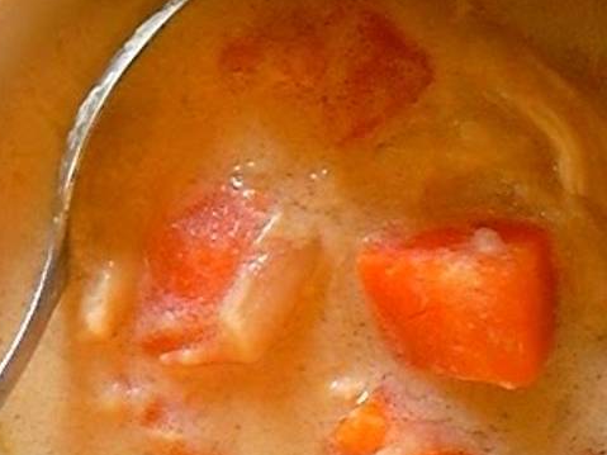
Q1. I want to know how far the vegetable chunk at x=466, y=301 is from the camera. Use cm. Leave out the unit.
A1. 42.8

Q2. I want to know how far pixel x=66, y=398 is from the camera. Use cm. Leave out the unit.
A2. 44.6

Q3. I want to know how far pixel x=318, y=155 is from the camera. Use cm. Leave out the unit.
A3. 44.0

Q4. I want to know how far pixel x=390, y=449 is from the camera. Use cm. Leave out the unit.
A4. 44.1

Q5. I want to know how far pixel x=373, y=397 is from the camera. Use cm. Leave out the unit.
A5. 44.1

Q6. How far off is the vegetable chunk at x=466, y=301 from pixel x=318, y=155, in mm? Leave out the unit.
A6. 32

